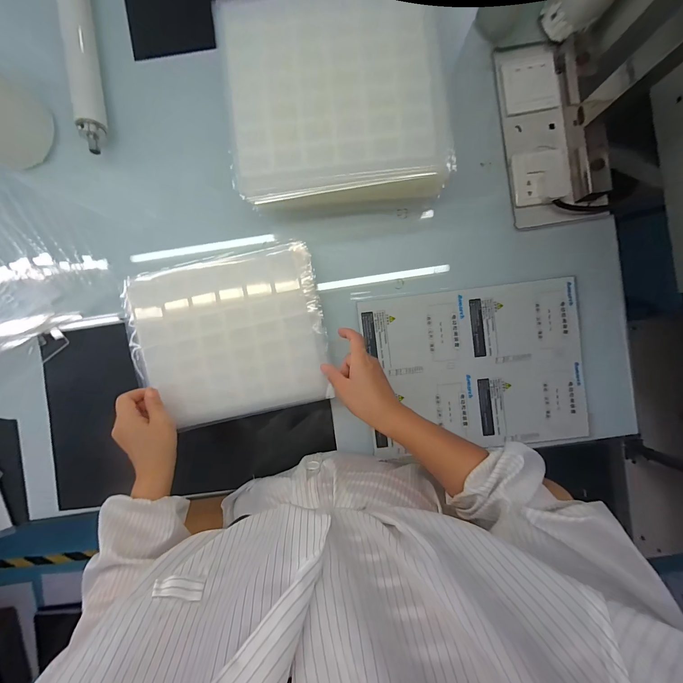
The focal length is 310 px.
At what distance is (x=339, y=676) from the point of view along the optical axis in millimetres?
147

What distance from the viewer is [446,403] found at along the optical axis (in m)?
0.519

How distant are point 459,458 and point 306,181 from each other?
38.9cm

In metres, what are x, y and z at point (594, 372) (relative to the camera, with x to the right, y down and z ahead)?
(0.423, 0.052, 0.510)

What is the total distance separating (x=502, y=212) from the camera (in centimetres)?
51.7

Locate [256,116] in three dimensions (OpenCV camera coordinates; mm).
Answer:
(-110, -291, 393)

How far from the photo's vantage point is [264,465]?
1.998 ft

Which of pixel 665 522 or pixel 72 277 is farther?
pixel 665 522

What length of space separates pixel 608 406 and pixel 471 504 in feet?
1.171

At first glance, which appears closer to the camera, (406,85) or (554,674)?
(554,674)

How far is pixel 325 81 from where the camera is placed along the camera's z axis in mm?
394

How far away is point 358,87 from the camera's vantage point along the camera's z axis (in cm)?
40.1

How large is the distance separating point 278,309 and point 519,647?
1.358 feet

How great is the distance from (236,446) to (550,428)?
0.566 meters

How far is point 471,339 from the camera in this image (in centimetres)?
51.5

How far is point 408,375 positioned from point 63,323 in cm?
60.5

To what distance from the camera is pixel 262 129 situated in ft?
1.294

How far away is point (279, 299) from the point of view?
18.29 inches

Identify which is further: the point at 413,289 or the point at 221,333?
the point at 413,289

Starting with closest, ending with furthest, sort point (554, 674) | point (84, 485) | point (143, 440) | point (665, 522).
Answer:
point (554, 674) → point (143, 440) → point (84, 485) → point (665, 522)

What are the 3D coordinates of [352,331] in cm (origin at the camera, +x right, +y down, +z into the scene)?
(1.6, -1.4, 43.7)

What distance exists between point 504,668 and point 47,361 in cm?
71.9

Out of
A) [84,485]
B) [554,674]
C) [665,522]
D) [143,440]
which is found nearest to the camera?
[554,674]
